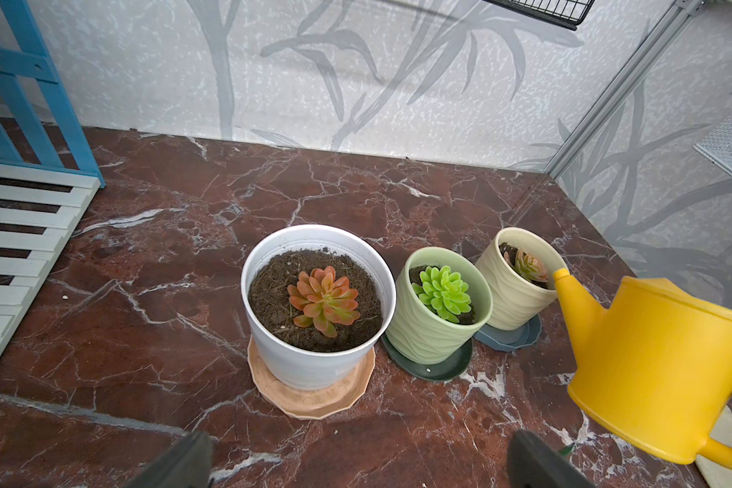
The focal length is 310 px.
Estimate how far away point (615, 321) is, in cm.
27.6
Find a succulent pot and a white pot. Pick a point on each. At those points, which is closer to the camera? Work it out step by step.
Succulent pot: at (424, 336), depth ≈ 32.6 cm
White pot: at (308, 371), depth ≈ 23.9 cm
Compare the depths: 23.9 < 32.6
Closer to the camera: white pot
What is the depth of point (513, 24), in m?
0.551
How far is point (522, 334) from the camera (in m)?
0.444
